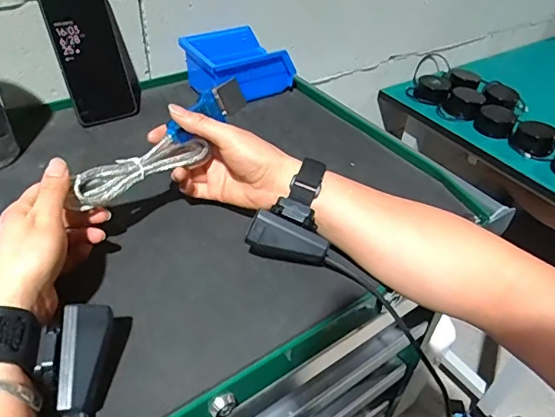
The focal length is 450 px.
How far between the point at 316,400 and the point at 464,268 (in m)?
0.240

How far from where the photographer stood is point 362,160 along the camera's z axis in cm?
56.3

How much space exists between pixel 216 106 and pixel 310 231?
0.163m

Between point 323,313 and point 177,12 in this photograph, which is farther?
point 177,12

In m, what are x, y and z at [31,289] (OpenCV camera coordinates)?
(-0.165, 0.054, 0.301)

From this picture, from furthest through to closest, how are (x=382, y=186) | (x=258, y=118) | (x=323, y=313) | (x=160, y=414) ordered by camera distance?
(x=258, y=118)
(x=382, y=186)
(x=323, y=313)
(x=160, y=414)

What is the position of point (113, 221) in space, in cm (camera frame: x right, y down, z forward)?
(-16.4, 1.3, 45.2)

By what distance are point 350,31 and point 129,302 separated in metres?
0.809

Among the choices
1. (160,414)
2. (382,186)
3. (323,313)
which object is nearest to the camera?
(160,414)

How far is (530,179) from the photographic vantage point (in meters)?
0.779

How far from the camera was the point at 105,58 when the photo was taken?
1.933 ft

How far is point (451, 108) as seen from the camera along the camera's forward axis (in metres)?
0.921

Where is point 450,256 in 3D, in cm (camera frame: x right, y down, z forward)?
(14.4, 4.0, 37.6)

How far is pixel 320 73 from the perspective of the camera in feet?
3.505

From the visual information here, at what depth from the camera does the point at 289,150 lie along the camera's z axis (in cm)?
58.9

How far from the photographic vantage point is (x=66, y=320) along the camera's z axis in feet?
1.004

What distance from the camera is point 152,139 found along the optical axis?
1.461 feet

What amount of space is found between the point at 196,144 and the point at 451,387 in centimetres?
115.5

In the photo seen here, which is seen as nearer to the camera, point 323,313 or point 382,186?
point 323,313

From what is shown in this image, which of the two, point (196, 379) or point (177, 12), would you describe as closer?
point (196, 379)

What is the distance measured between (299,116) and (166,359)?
41.2 cm

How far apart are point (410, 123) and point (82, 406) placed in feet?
2.836

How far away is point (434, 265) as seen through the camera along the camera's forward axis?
0.377 m
